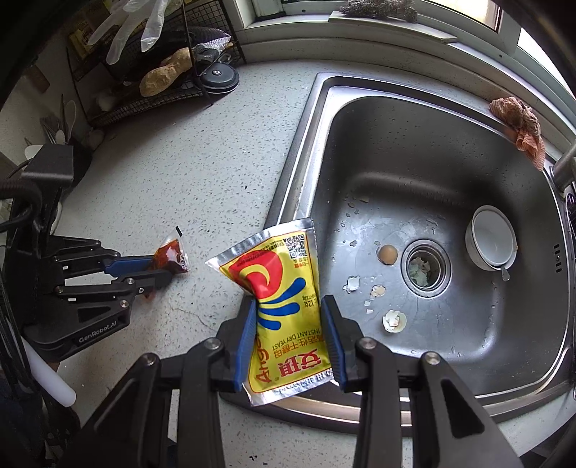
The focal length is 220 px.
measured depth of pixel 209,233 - 19.1 centimeters
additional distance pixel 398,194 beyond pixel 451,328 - 8.7 centimeters
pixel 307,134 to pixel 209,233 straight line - 14.1 centimeters
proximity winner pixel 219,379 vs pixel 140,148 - pixel 219,379
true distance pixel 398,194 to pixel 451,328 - 26.8 centimeters
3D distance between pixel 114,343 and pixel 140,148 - 28.6 centimeters
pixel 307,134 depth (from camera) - 20.9 centimeters
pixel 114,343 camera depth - 16.6 centimeters
